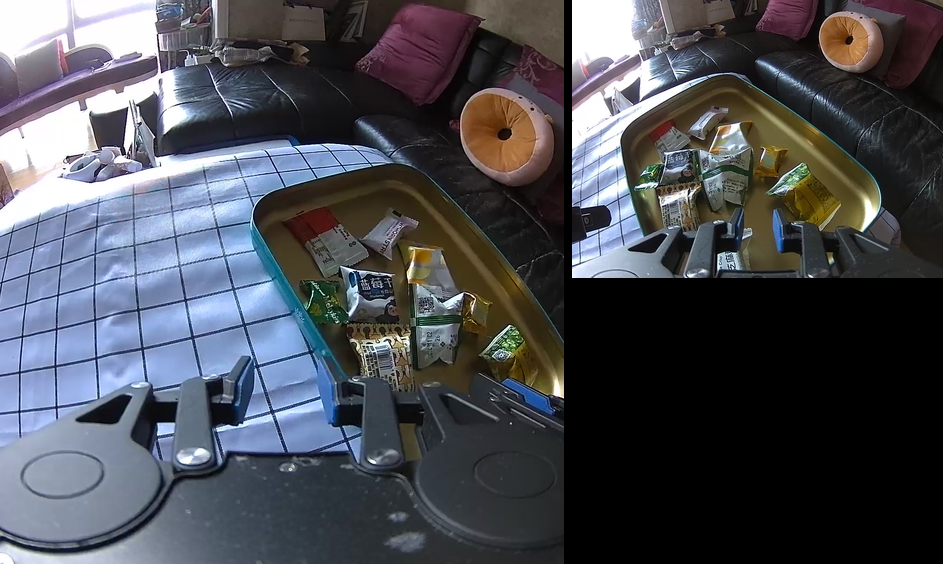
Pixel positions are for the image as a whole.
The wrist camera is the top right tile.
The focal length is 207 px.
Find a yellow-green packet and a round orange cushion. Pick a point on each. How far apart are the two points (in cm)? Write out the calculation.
Yellow-green packet: pixel (806, 195), depth ≈ 17.8 cm
Round orange cushion: pixel (850, 41), depth ≈ 80.0 cm
Gap in the image plane ≈ 74.9 cm
Depth gap = 80.0 − 17.8 = 62.2 cm
Straight-line distance = √(gap in the image plane² + depth gap²) = √(74.9² + 62.2²) = 97.4 cm
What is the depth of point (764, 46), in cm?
117.4
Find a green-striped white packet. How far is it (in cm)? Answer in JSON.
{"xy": [727, 176], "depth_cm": 19.0}
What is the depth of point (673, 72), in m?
1.115
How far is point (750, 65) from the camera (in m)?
1.109
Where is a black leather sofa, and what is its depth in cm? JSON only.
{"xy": [881, 118], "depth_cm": 59.9}
